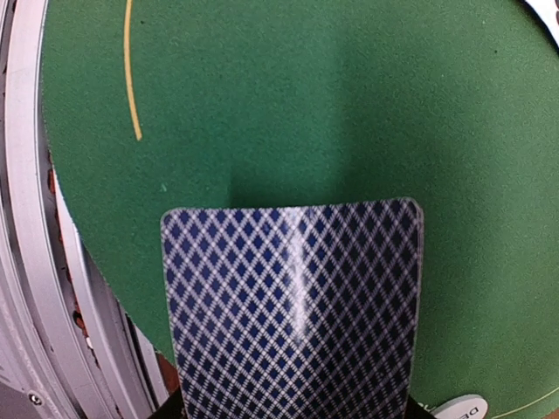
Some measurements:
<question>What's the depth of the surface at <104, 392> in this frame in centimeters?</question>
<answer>11.3 cm.</answer>
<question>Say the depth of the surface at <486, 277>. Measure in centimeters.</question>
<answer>9.4 cm.</answer>
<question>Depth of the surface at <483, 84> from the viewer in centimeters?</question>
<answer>7.8 cm.</answer>
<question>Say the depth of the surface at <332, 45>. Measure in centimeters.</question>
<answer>7.6 cm.</answer>
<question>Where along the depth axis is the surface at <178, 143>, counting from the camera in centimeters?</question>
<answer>8.2 cm.</answer>
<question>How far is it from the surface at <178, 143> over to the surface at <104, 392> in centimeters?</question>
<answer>13.3 cm.</answer>
